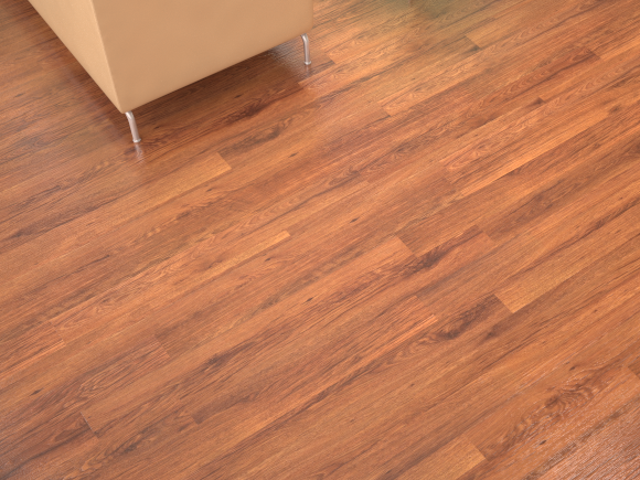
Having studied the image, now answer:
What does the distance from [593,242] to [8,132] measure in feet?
7.35

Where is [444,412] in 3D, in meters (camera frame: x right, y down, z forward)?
(0.39, 0.54, 3.00)

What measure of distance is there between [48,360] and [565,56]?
7.82 ft

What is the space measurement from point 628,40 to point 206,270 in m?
2.09

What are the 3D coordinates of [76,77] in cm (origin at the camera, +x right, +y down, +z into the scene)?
(-97, -65, 404)

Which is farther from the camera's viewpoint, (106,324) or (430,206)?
(430,206)

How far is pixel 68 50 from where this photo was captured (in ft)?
13.6

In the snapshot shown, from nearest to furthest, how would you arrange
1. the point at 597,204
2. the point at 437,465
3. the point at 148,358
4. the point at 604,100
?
1. the point at 437,465
2. the point at 148,358
3. the point at 597,204
4. the point at 604,100

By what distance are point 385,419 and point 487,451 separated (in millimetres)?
326

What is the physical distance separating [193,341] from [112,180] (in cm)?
80

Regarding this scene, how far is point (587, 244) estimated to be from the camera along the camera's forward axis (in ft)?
11.2

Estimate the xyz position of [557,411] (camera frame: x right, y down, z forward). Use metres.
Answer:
(0.74, 0.53, 2.98)

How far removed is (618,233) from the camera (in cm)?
343

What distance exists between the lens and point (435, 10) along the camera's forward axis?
4.26 metres

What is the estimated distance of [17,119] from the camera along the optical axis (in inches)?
153

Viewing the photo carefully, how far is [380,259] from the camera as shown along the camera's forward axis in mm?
3391

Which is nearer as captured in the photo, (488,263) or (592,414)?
(592,414)

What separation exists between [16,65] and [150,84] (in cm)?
78

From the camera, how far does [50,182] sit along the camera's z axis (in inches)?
145

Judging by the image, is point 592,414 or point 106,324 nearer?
point 592,414

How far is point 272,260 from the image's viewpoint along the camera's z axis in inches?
134

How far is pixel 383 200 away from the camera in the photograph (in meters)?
3.57

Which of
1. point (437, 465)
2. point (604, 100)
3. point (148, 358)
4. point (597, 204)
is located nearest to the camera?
point (437, 465)
